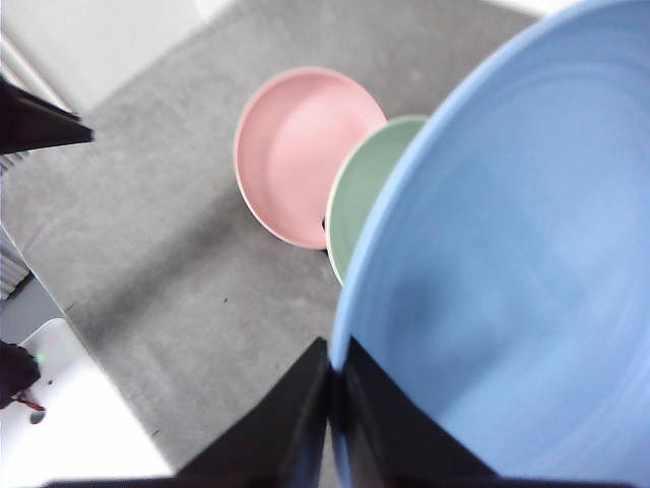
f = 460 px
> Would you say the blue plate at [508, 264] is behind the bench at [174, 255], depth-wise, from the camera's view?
no
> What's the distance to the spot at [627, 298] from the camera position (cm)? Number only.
18.6
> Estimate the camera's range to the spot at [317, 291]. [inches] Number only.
21.3
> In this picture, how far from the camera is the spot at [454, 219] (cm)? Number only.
14.7
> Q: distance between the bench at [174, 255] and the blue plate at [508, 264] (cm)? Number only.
51.9
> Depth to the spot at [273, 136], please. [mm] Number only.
527
